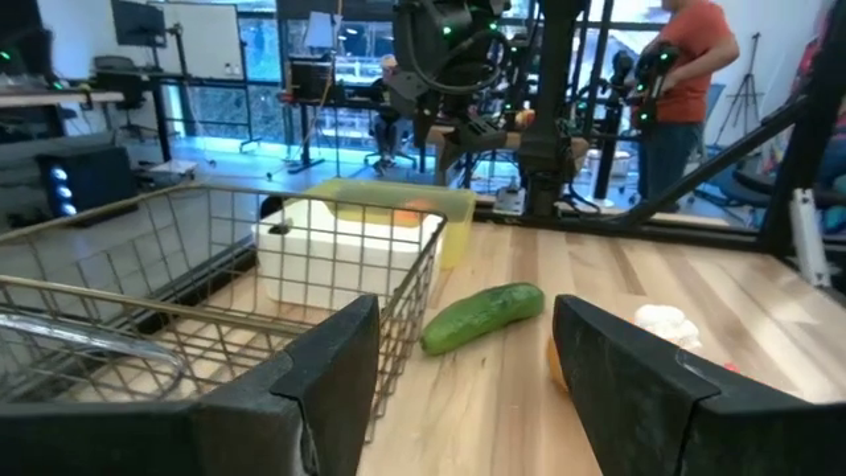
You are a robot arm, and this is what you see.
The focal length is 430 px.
> Judging by the image, how wide do you think the green cucumber located at x=509, y=303 is?
40 millimetres
